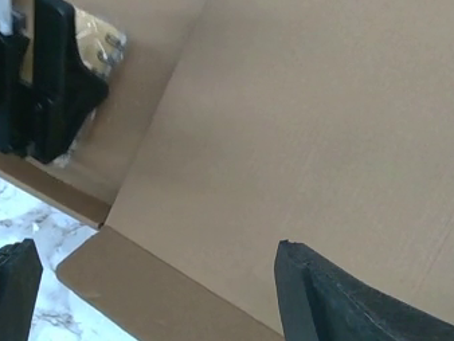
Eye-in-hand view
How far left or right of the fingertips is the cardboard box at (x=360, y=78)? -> 10.8 cm to the right
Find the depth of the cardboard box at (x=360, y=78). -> approx. 28.5 cm
